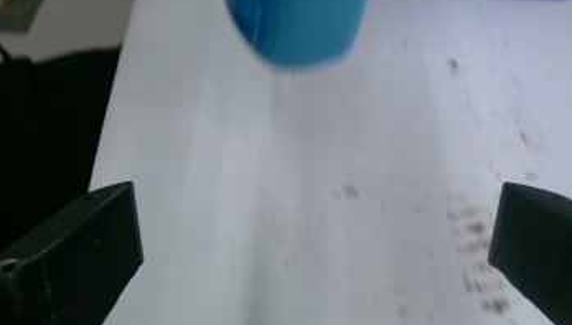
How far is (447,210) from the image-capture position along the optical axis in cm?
22.7

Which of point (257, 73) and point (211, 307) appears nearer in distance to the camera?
point (211, 307)

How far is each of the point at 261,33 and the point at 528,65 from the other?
10.47 inches

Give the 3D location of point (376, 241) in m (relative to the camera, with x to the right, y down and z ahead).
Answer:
(0.054, 0.047, 0.214)

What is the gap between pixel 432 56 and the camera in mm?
288

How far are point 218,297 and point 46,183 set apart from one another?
0.712 ft

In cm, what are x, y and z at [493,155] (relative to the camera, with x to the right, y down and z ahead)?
(14.3, -0.4, 24.8)

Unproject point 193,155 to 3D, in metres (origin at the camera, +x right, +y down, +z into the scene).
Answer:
(-0.060, -0.004, 0.233)

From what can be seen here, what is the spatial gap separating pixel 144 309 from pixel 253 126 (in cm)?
13.0

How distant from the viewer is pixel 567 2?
1.090 feet

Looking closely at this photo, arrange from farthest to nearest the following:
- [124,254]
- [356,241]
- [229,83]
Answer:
[229,83], [356,241], [124,254]

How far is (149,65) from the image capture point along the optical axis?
0.267m

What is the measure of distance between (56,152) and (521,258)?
0.358 m

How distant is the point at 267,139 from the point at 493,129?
162mm

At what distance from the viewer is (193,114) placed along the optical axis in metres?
0.248

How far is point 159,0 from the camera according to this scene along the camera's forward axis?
30.0 cm

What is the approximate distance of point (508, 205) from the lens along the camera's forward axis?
0.090 metres

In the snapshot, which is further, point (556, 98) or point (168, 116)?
point (556, 98)

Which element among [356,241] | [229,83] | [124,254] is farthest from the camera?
[229,83]

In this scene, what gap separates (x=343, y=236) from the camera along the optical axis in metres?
0.214

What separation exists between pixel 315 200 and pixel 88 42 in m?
1.195

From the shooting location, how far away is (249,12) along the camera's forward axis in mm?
120

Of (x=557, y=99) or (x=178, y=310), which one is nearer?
(x=178, y=310)
